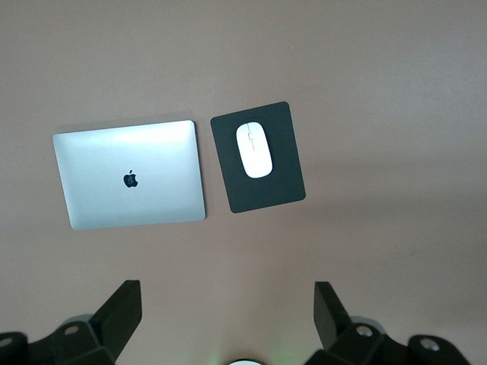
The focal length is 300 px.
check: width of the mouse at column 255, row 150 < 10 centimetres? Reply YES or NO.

YES.

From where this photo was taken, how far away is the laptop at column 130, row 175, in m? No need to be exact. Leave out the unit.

0.62

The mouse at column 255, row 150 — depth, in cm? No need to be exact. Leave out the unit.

59

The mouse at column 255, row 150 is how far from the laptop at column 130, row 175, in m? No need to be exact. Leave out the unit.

0.27

